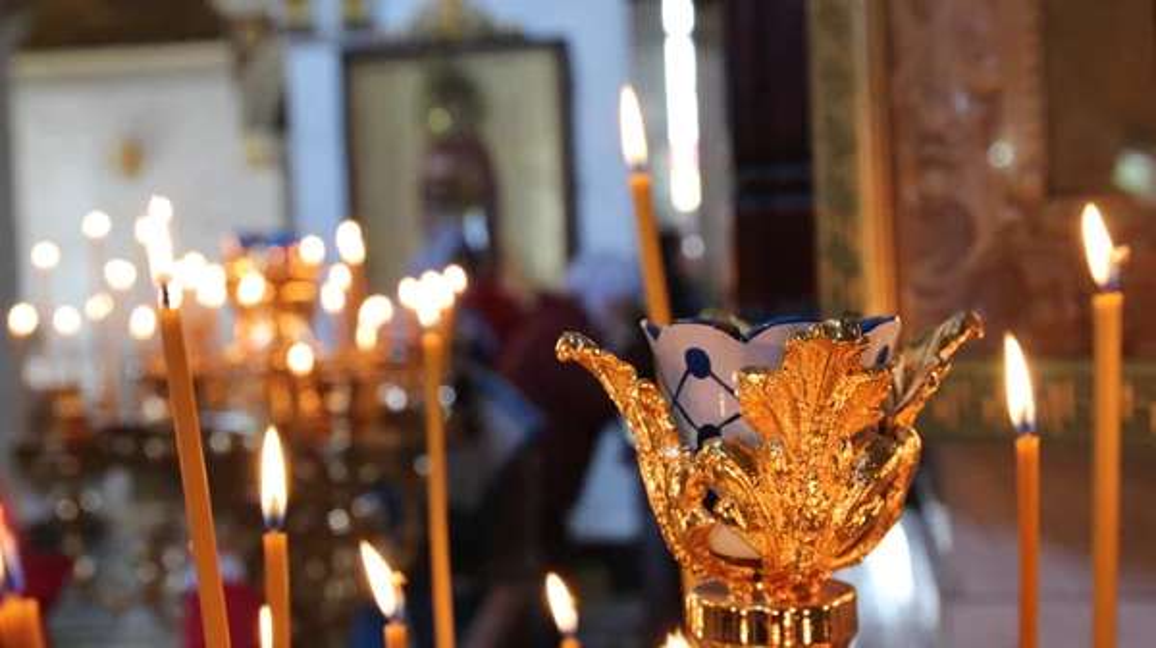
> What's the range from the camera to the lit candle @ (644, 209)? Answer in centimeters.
Depth: 75.3 cm.
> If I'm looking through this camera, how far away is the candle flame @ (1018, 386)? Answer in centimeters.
Looks like 67.3 cm.
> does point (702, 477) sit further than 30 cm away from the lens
Yes.
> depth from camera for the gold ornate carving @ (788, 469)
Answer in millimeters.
Approximately 650 mm.
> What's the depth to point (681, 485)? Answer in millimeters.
662 mm from the camera.
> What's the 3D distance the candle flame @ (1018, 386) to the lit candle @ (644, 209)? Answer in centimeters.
Roughly 14.7 cm.
